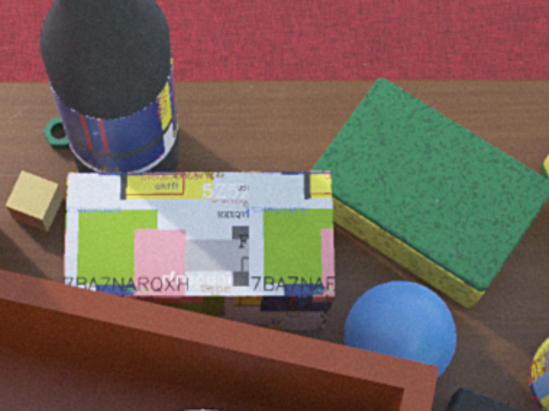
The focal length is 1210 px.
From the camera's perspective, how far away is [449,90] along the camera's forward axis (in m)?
0.703

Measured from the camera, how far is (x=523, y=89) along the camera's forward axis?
0.705 m

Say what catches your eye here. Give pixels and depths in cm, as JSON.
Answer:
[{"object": "cube", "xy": [34, 201], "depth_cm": 64.8}, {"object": "sponge", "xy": [430, 191], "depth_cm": 64.0}]

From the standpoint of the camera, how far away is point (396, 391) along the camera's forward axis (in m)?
0.533

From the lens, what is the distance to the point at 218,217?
59.7cm

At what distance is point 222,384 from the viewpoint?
1.986ft

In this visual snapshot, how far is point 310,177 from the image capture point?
0.606m
